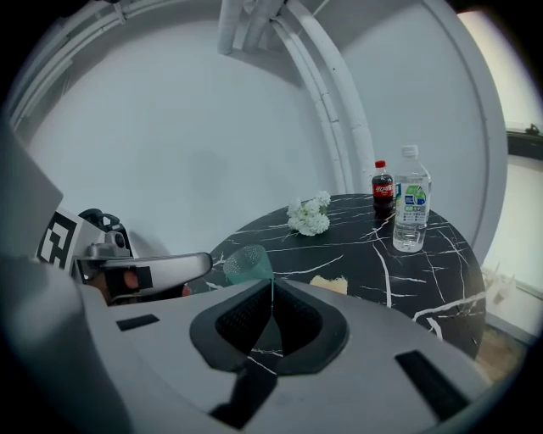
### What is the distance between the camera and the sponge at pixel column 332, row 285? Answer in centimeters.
~18.6 centimeters

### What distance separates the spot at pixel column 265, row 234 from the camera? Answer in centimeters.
~49.3 centimeters

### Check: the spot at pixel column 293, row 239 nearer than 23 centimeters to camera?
nope

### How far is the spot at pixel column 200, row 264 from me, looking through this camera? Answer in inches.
~3.6 inches

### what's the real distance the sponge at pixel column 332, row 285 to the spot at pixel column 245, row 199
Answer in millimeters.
~728 millimeters

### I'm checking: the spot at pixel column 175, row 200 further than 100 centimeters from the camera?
nope

